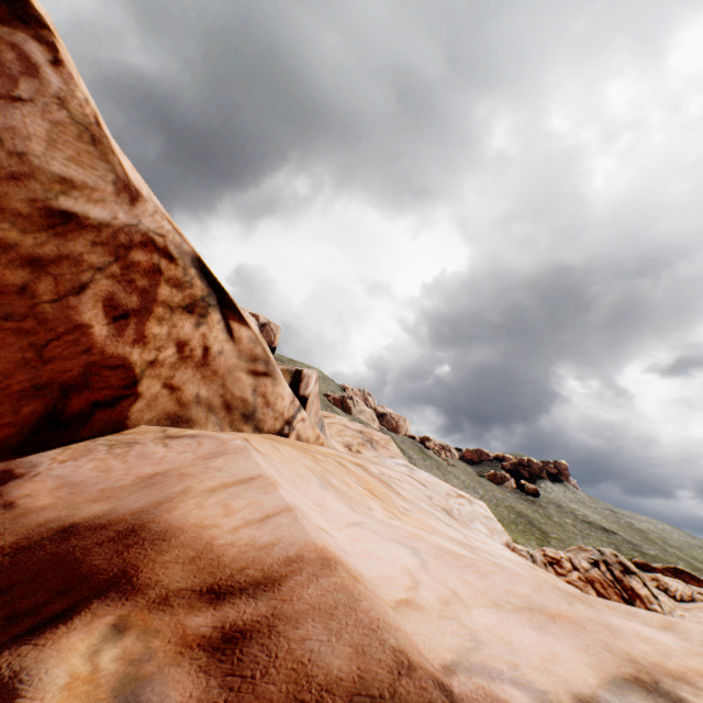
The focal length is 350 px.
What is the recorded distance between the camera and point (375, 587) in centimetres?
250

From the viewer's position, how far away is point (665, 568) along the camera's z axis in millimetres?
61125

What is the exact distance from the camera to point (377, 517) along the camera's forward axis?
16.8 ft

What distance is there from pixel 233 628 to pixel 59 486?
3.54m

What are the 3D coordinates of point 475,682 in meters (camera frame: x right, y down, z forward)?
(0.62, 1.65, 1.75)

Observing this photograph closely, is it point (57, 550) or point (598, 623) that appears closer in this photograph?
point (57, 550)

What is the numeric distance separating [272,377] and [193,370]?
81.5 inches

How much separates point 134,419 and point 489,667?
19.1ft

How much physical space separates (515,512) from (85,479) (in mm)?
84249

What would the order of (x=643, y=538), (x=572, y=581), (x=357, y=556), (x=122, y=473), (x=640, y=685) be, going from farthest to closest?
(x=643, y=538) → (x=572, y=581) → (x=122, y=473) → (x=357, y=556) → (x=640, y=685)

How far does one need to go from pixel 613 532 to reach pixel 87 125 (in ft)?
334

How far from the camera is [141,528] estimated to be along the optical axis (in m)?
2.76

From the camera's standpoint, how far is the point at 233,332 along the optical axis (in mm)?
7715

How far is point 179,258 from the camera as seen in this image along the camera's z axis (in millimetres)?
6867

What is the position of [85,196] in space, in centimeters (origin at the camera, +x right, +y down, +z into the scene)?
(-427, -249, 563)

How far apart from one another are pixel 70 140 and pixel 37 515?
5.73 meters

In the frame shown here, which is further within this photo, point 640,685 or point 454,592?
point 454,592

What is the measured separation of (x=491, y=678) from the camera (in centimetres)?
182

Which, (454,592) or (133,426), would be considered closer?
(454,592)

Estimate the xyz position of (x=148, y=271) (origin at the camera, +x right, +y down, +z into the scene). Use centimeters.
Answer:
(-367, -144, 636)

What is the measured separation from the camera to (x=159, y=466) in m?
4.25

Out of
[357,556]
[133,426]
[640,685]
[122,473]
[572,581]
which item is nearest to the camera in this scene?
[640,685]

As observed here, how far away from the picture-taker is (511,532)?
61.2 meters
